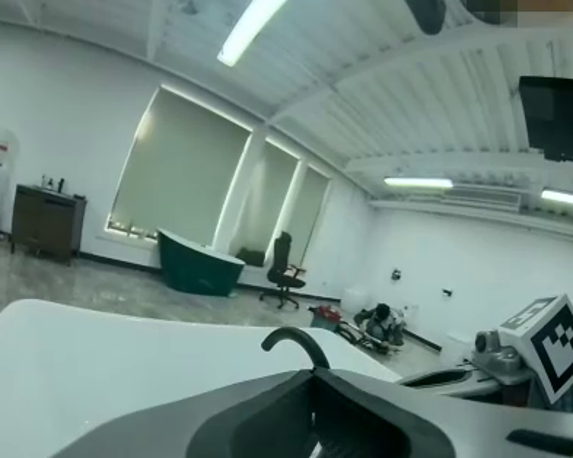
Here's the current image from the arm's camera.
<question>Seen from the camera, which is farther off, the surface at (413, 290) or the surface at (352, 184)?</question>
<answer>the surface at (352, 184)</answer>
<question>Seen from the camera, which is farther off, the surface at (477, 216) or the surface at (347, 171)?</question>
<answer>the surface at (347, 171)</answer>
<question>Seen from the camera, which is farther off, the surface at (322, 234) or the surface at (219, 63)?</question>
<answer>the surface at (322, 234)</answer>
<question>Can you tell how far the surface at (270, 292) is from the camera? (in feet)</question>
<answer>13.2 feet</answer>
